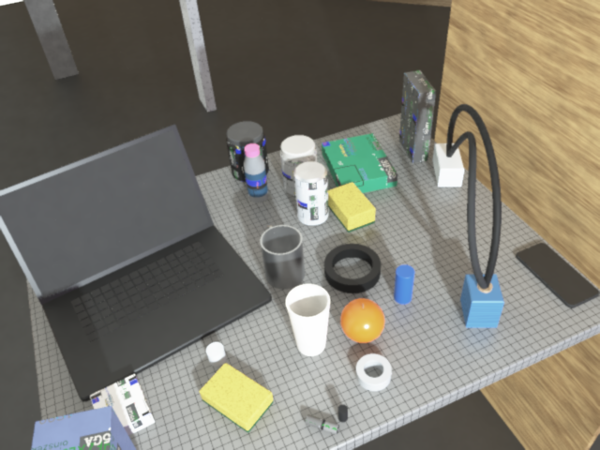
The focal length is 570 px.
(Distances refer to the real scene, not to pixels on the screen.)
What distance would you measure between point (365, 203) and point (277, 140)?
1823 mm

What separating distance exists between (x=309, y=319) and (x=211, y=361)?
7.66 inches

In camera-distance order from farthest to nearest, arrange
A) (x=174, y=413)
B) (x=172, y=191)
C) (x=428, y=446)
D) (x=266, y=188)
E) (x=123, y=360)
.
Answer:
(x=428, y=446) > (x=266, y=188) > (x=172, y=191) > (x=123, y=360) > (x=174, y=413)

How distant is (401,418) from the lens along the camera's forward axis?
85.8cm

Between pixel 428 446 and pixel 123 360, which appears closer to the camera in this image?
pixel 123 360

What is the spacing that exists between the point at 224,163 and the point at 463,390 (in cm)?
208.5

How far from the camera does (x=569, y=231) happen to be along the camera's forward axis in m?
1.207

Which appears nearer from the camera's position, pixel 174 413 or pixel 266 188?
pixel 174 413

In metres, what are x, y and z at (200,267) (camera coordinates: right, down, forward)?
(-0.192, 0.082, 1.089)

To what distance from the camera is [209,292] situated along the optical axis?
1.043 metres

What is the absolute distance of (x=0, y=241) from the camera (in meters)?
2.478

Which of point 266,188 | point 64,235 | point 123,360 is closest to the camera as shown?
point 123,360

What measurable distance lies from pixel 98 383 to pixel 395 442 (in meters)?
1.085

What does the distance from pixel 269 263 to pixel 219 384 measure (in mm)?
235

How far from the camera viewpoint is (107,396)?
882 mm

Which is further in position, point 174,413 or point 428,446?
point 428,446

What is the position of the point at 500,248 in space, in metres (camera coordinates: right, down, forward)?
(0.388, 0.046, 1.096)

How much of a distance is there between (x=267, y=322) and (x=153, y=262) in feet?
0.890

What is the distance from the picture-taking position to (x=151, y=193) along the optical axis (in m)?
1.104

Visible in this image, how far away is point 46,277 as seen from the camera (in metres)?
1.041

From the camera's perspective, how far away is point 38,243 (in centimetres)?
102.5

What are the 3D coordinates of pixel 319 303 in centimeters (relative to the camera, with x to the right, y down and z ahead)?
(3.1, 12.8, 92.4)

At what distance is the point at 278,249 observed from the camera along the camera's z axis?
108.4 centimetres
